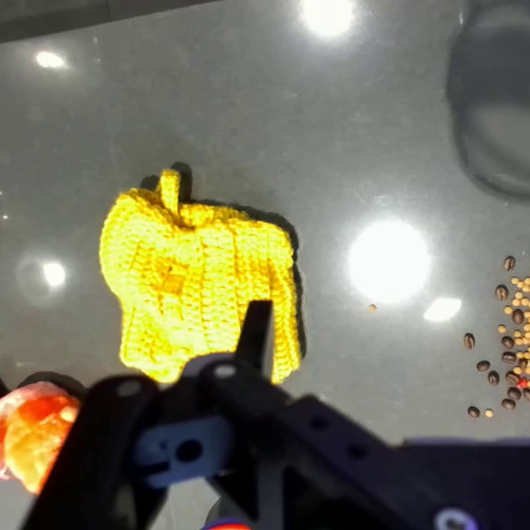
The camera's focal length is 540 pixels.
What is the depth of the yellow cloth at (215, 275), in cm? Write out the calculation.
Real size ≈ 15.4 cm
Opposite edges: (108, 283), (292, 271)
Size in the image = sqrt((292 - 108)^2 + (283 - 271)^2) = 184 px
Depth = focal length * real size / size in the image = 540 * 15.4 / 184 = 45.2 cm
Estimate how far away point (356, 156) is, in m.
0.422
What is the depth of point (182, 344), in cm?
44.4
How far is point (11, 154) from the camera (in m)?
0.508
